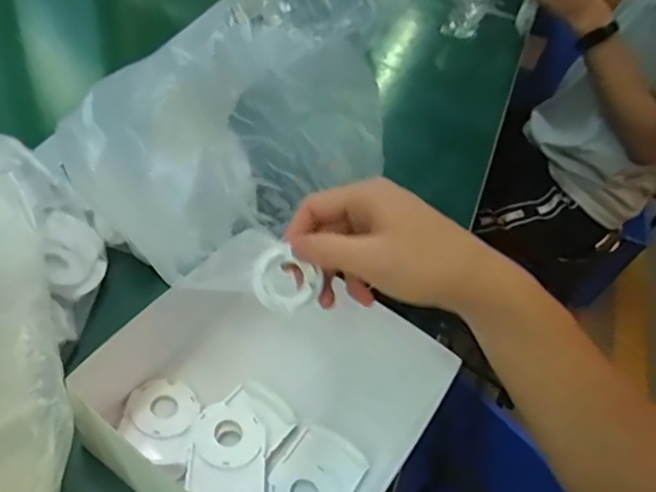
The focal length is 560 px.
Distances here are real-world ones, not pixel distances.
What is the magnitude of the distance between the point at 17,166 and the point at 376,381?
0.368 meters

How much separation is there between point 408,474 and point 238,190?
0.422m

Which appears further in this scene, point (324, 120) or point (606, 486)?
point (324, 120)

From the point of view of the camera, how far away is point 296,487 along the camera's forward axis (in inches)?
16.18

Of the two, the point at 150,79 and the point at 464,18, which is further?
the point at 464,18

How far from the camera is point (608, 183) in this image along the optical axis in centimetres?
113.5

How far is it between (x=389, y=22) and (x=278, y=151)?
567 millimetres

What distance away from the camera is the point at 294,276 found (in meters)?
0.367

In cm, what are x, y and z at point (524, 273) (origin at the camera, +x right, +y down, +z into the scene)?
(11.1, 1.8, 34.3)

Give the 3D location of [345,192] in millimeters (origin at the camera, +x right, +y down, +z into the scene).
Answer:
(9, -31, 347)

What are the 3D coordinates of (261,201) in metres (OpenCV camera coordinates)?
(-0.063, -0.039, 0.517)

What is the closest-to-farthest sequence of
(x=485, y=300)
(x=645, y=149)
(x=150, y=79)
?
(x=485, y=300) → (x=150, y=79) → (x=645, y=149)

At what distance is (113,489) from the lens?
38.5 cm

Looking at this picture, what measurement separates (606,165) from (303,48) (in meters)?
0.877

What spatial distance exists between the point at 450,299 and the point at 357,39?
72.7 cm

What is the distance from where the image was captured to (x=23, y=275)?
14.27 inches

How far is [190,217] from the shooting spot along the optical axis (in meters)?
0.367

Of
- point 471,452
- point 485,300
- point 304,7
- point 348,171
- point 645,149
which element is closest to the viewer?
point 485,300

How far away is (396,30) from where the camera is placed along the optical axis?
3.311ft

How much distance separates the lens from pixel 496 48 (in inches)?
46.98

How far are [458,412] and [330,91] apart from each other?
1.316 feet

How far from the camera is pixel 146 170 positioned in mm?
366

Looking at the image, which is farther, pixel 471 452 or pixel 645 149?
pixel 645 149
